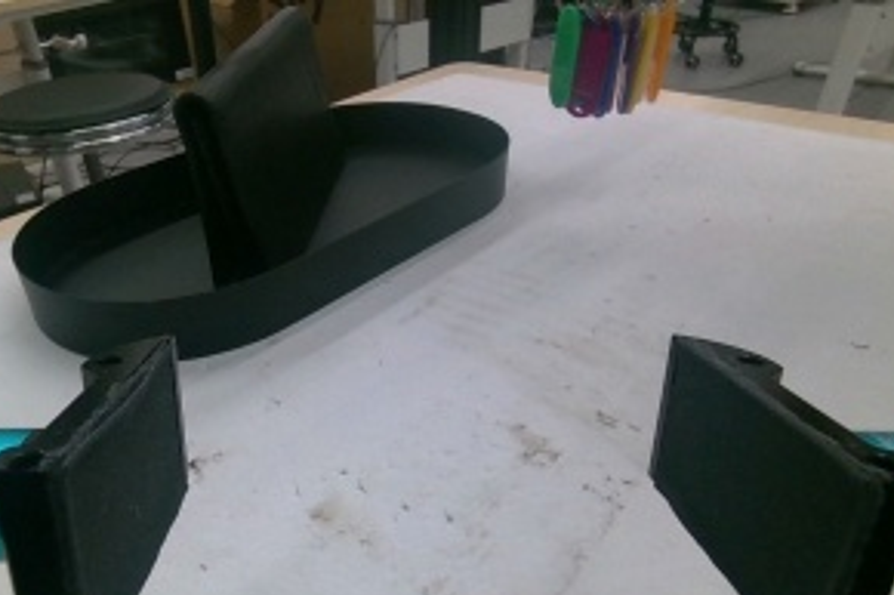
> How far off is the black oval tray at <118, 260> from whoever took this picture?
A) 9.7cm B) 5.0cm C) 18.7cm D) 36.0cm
D
